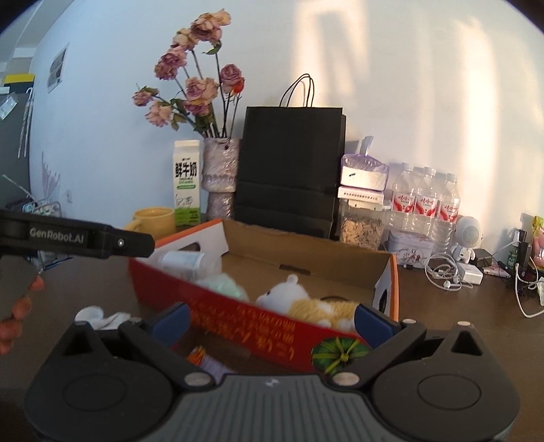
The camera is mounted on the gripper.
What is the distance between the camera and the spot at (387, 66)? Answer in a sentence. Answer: The spot at (387, 66) sits 500 millimeters from the camera.
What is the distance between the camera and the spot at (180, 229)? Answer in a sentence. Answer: The spot at (180, 229) sits 643 millimeters from the camera.
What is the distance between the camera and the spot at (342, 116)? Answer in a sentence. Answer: The spot at (342, 116) sits 494 millimeters from the camera.
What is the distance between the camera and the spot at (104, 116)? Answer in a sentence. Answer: The spot at (104, 116) sits 936 millimeters from the camera.
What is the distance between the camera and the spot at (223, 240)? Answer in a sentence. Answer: The spot at (223, 240) sits 499 millimeters from the camera.
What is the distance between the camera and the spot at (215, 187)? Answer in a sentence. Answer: The spot at (215, 187) sits 661 millimeters from the camera.
